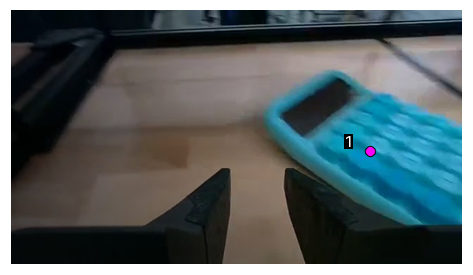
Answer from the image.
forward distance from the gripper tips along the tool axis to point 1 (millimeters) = 48
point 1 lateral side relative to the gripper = right
